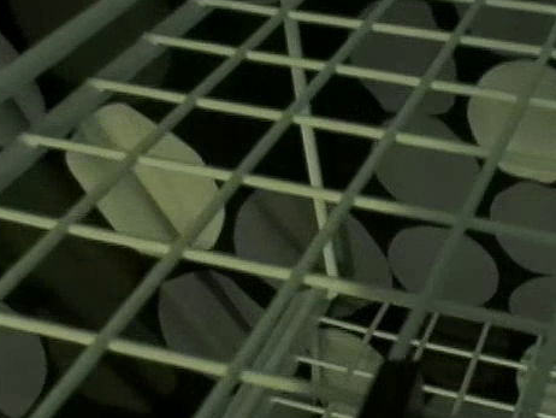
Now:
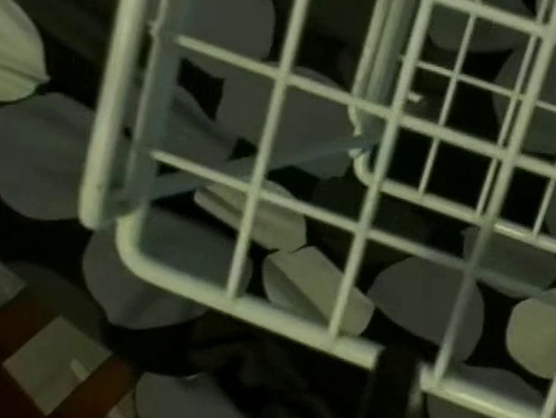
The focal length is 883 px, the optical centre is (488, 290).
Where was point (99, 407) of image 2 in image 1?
out of view
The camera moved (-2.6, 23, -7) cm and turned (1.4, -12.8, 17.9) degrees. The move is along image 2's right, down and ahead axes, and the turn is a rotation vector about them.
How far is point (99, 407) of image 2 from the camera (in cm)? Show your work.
In image 1: out of view, so can't triangulate
Estimated depth: about 82.3 cm
